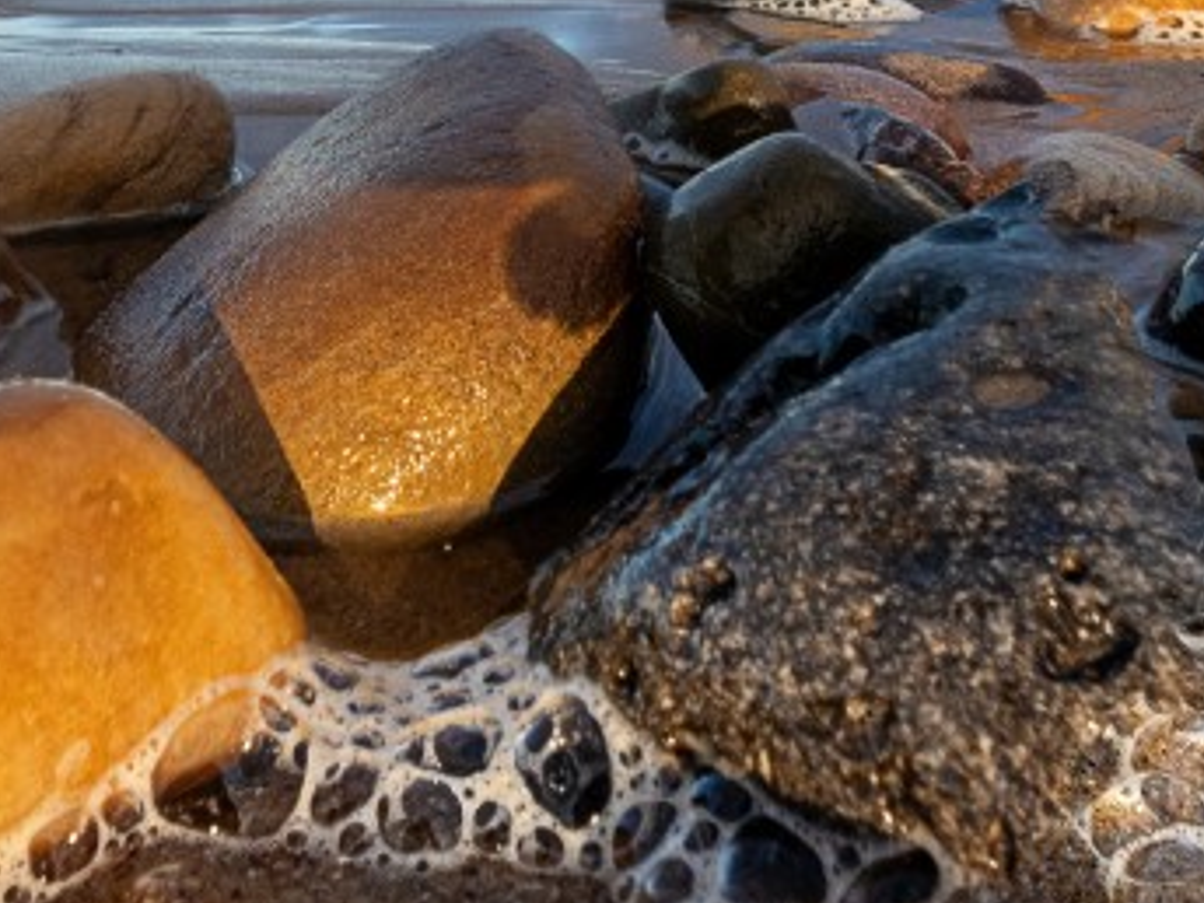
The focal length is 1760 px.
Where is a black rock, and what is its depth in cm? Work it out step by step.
Position in the image: (904, 554)
Opposite edges: (659, 736), (1149, 372)
Size in the image = sqrt((1149 - 659)^2 + (736 - 372)^2) = 610 px
Actual size: about 16.9 cm
Distance from the camera = focal length * actual size / size in the image = 1760 * 16.9 / 610 = 48.8 cm
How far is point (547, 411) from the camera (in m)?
0.634
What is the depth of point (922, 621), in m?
0.461
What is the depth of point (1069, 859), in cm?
42.0
